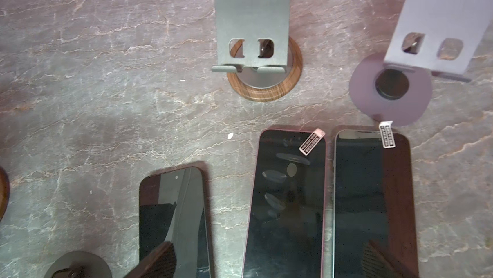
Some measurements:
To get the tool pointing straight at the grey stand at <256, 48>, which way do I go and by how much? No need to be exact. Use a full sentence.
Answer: To face the grey stand at <256, 48> head-on, the hand should translate 7 mm to the left and 78 mm up.
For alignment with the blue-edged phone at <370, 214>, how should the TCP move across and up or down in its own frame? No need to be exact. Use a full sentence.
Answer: Aligning the claw with the blue-edged phone at <370, 214> in gripper coordinates takes 97 mm to the right and 48 mm down.
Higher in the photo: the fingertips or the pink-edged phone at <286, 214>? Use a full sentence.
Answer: In the photo, the pink-edged phone at <286, 214> appears higher than the fingertips.
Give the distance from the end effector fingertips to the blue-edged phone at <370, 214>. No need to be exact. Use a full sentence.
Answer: Distance from the claw tips to the blue-edged phone at <370, 214> is estimated at 129 mm.
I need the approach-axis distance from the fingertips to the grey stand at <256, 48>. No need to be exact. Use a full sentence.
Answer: The along-axis distance from the fingertips to the grey stand at <256, 48> works out to 136 mm.
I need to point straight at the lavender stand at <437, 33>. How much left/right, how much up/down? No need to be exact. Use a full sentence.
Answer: In the wrist camera view, aligning the jaws with the lavender stand at <437, 33> takes a move of 133 mm to the right and 89 mm up.
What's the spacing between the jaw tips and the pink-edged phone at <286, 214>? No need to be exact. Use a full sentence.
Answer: Measured from the fingertips, the pink-edged phone at <286, 214> is 96 mm away.
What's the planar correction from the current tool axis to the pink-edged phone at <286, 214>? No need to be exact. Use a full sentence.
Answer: In the tool frame, pointing the fingers straight at the pink-edged phone at <286, 214> calls for a shift of 21 mm to the right and 55 mm down.
